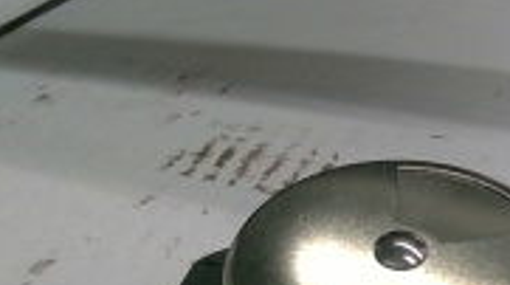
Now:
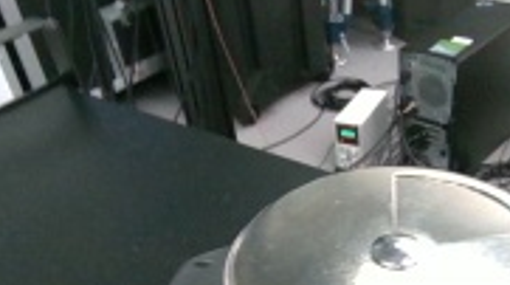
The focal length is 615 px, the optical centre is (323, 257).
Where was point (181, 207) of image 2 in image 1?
out of view
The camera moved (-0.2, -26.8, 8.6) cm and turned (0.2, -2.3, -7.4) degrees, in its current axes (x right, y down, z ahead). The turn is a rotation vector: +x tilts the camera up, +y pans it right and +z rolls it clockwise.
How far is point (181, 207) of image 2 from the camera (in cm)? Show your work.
Match in image 1: out of view, so can't triangulate
Depth ≈ 22.0 cm
